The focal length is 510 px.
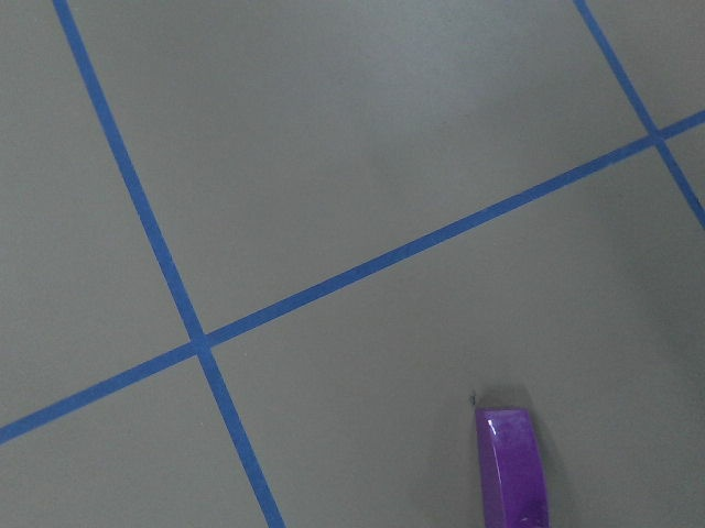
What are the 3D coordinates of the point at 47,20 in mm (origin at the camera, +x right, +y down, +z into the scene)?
(-236, -191, 394)

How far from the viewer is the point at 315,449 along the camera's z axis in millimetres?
356

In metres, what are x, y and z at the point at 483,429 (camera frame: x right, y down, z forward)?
(0.090, 0.112, 0.354)

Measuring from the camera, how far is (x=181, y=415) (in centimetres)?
35.1

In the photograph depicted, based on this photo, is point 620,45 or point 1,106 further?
point 620,45

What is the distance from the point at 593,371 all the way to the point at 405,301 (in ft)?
0.50

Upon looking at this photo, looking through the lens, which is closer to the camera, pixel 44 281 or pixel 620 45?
pixel 44 281

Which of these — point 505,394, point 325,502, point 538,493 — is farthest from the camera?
point 505,394

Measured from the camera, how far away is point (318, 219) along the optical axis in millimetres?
386

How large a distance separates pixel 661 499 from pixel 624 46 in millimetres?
369

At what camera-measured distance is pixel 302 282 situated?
0.38 metres

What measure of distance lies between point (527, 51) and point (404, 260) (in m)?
0.21

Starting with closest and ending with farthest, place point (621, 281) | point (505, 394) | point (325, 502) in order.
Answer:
1. point (325, 502)
2. point (505, 394)
3. point (621, 281)

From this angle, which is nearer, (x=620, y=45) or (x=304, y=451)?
(x=304, y=451)

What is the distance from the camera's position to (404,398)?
368 mm

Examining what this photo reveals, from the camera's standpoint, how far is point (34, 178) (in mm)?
370

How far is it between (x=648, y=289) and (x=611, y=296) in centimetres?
3.1

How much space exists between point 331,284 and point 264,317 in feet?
0.17

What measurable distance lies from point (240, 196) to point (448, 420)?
225 mm

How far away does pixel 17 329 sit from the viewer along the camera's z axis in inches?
13.79

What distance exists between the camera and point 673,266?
16.07 inches

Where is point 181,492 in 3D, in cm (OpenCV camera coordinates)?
(-11.5, 15.1, 34.2)

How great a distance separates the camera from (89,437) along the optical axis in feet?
1.12
